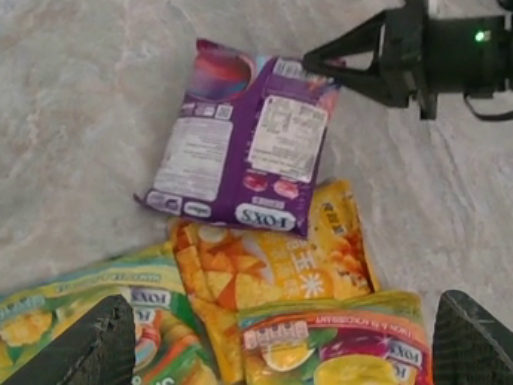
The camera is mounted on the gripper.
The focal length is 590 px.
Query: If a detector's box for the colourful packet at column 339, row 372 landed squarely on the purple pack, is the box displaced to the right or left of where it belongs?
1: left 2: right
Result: 1
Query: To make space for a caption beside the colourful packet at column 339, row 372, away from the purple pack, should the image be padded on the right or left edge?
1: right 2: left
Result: 1
